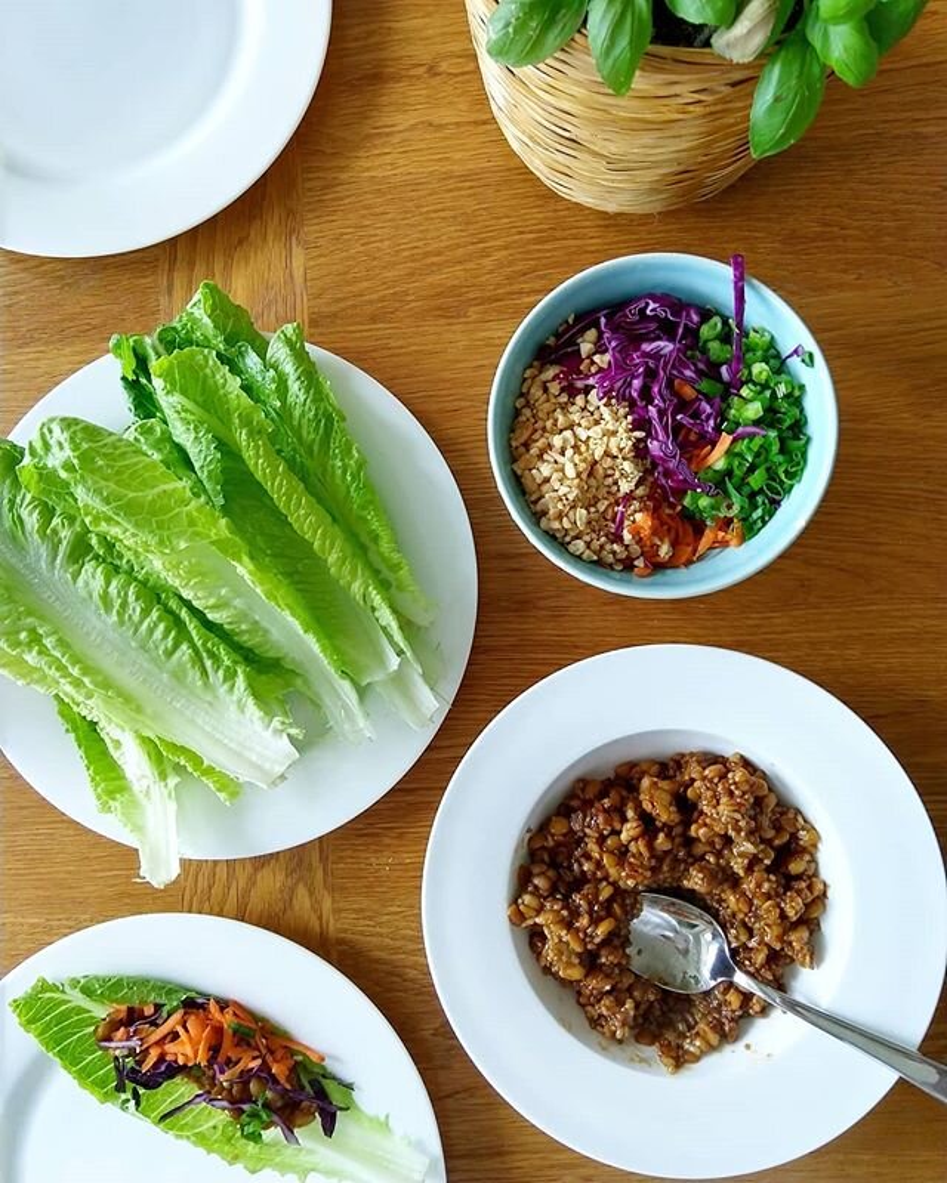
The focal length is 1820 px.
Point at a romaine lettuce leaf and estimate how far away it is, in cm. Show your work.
Position in the image: (190, 553)
Edge pixels: (42, 426), (367, 725)
Apparent size = sqrt((367 - 42)^2 + (725 - 426)^2) = 442 px
Real size ≈ 21.9 cm
Depth = focal length * real size / apparent size = 1820 * 21.9 / 442 = 90.2 cm
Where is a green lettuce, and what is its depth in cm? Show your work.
Position in the image: (252, 441)
Edge pixels: (169, 355), (435, 707)
Apparent size = sqrt((435 - 169)^2 + (707 - 355)^2) = 441 px
Real size ≈ 21.8 cm
Depth = focal length * real size / apparent size = 1820 * 21.8 / 441 = 90.0 cm
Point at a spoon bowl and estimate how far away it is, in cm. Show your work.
Position in the image: (678, 945)
Edge pixels: (638, 913), (727, 981)
Apparent size = sqrt((727 - 638)^2 + (981 - 913)^2) = 112 px
Real size ≈ 5.7 cm
Depth = focal length * real size / apparent size = 1820 * 5.7 / 112 = 92.6 cm
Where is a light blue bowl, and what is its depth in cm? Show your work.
Position in the image: (694, 290)
Edge pixels: (588, 269), (759, 568)
Apparent size = sqrt((759 - 588)^2 + (568 - 269)^2) = 344 px
Real size ≈ 17.2 cm
Depth = focal length * real size / apparent size = 1820 * 17.2 / 344 = 91.0 cm
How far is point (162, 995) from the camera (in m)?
0.955
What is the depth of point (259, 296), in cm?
99.0
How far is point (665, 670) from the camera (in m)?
0.913
